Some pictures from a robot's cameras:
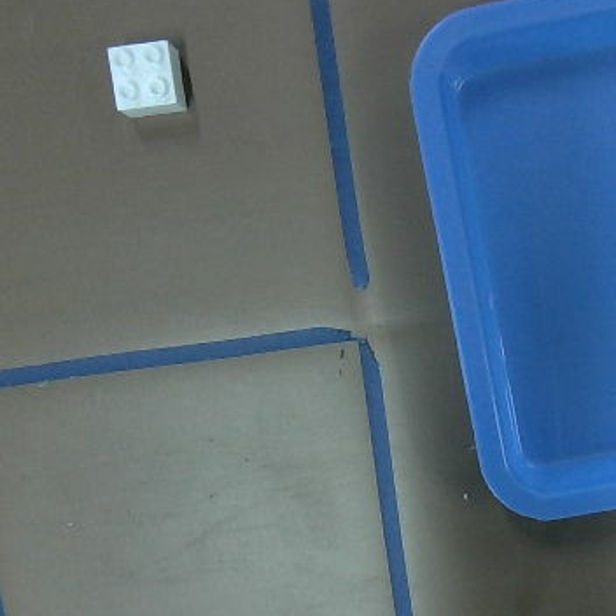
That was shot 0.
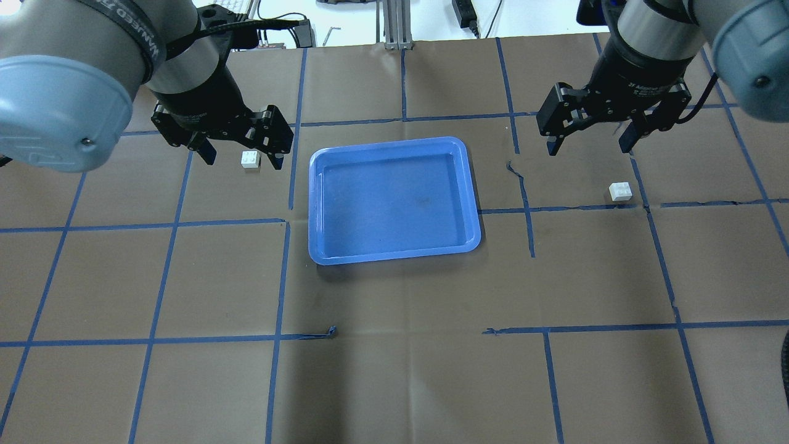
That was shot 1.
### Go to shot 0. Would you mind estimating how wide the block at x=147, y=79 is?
~1.4 inches

